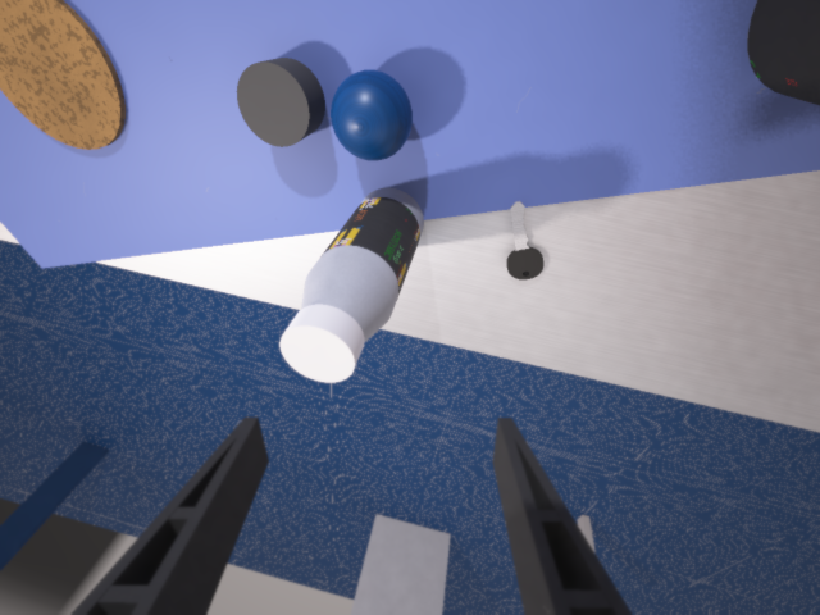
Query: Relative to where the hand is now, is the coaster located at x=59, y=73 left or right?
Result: Left
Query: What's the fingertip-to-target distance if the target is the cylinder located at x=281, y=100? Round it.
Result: 0.17 meters
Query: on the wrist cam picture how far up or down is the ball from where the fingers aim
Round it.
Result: Up 0.08 meters
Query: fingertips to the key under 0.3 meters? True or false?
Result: True
